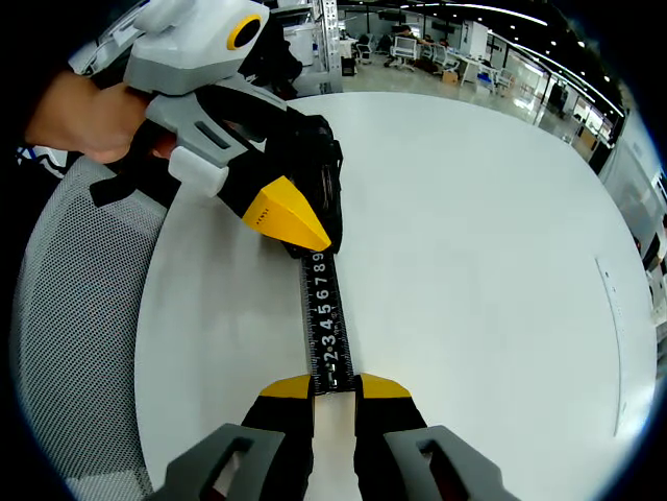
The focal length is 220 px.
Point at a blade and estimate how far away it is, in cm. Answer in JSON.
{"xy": [321, 314], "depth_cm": 12.4}
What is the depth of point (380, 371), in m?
0.13
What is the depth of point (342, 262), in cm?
16.6
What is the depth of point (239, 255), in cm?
17.7
